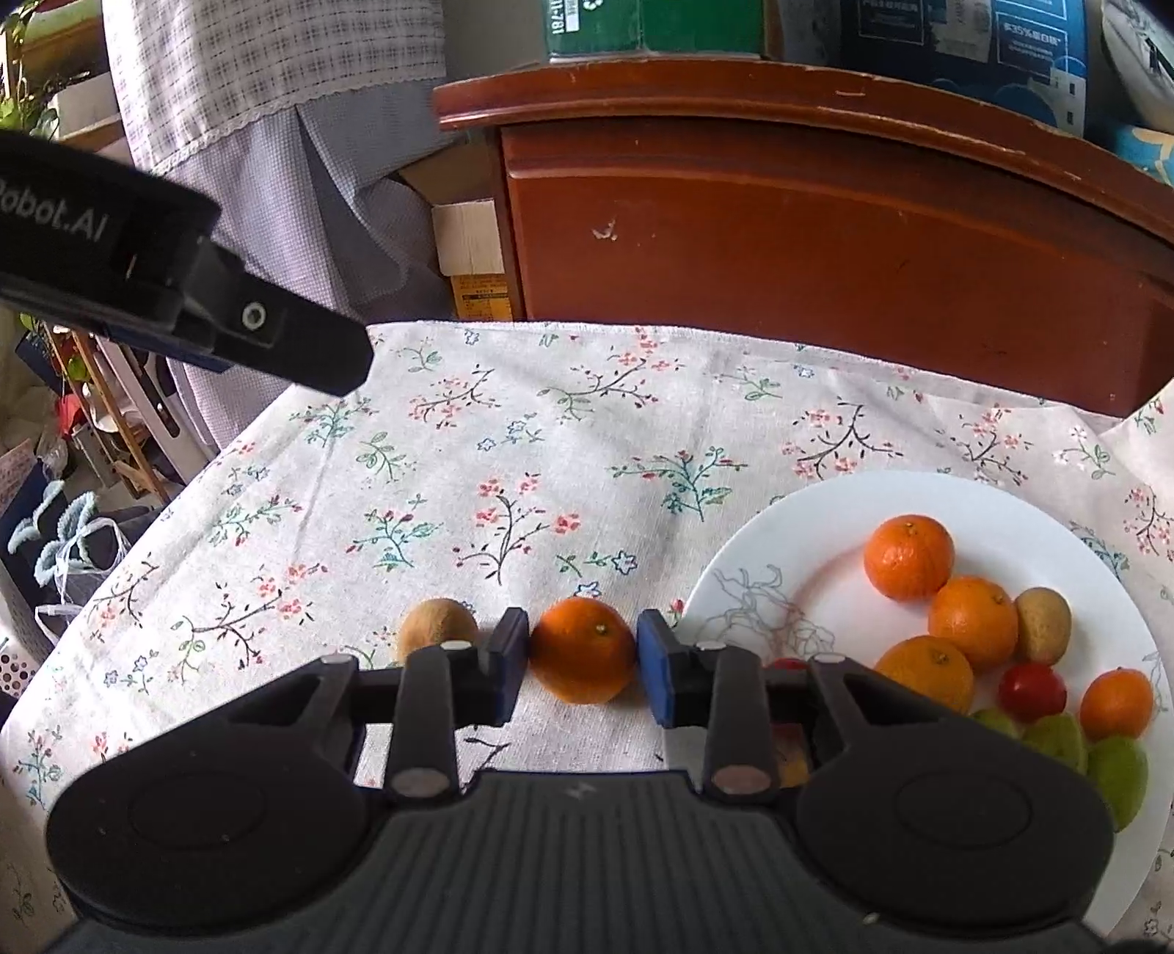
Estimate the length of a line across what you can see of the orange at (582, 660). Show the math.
Actual size ~ 3.2 cm
Endpoints: (582, 597), (582, 703)
Apparent size = 703 - 597 = 106 px
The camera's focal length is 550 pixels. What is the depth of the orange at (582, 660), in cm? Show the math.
Depth = focal length * actual size / apparent size = 550 * 3.2 / 106 = 16.6 cm
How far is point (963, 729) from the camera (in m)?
0.058
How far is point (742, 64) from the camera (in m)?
0.177
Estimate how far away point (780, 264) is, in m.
0.255
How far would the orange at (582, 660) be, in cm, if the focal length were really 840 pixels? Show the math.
Depth = focal length * actual size / apparent size = 840 * 3.2 / 106 = 25.4 cm
